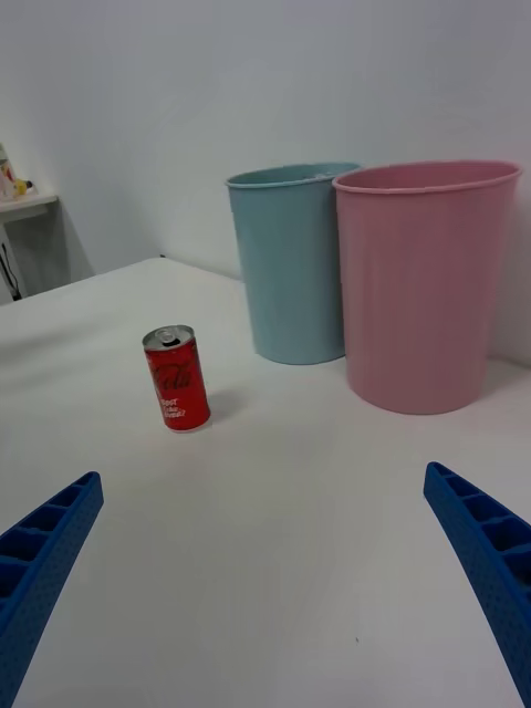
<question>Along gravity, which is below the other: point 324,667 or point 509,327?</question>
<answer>Point 324,667.</answer>
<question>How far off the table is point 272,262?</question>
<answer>13.7 cm.</answer>
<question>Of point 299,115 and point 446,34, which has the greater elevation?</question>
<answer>Point 446,34.</answer>
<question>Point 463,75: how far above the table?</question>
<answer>29.8 cm.</answer>
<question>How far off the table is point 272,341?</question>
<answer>3.1 cm.</answer>
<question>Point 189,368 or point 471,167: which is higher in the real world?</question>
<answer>Point 471,167.</answer>
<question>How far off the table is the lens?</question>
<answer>28.6 cm.</answer>
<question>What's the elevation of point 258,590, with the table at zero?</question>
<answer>0.0 cm.</answer>
